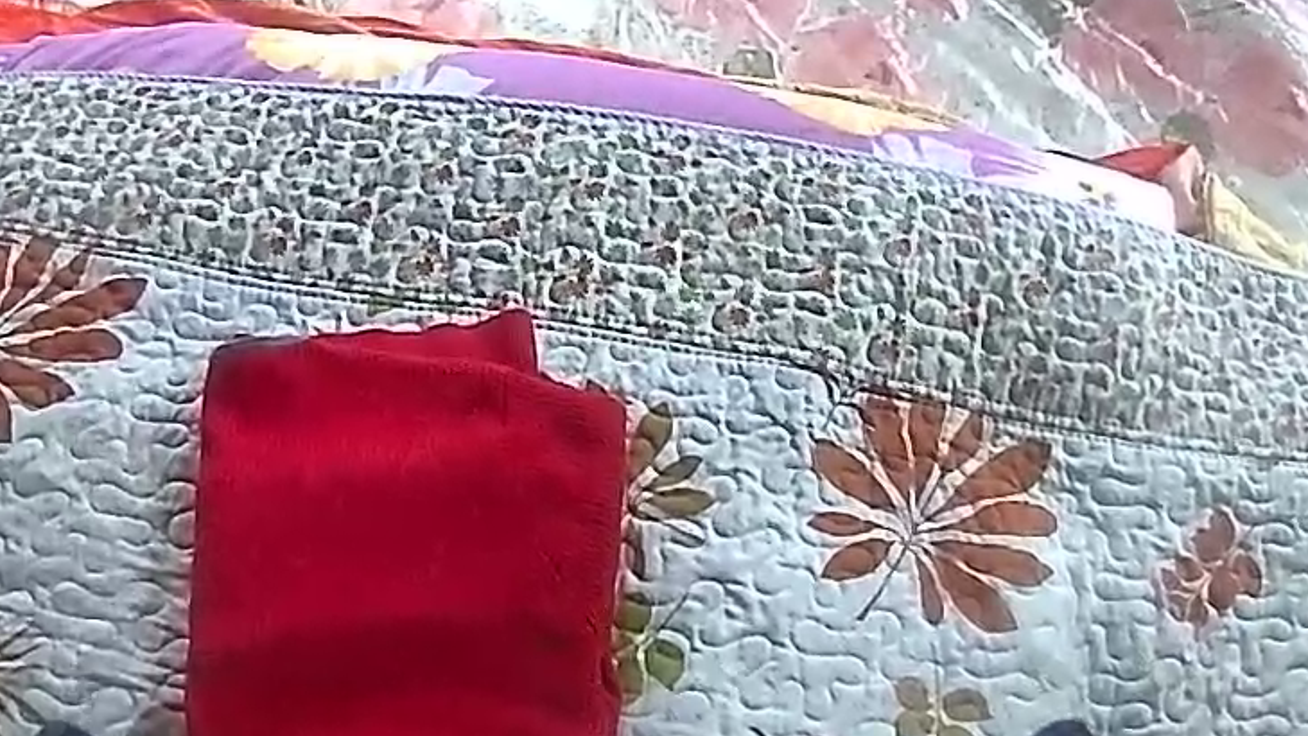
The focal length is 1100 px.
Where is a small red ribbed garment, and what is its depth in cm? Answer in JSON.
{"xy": [402, 580], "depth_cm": 53.6}
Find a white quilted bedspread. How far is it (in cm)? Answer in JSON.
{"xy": [971, 465], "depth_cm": 60.5}
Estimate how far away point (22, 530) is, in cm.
54.7
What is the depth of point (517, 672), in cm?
51.8
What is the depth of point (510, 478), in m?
0.56
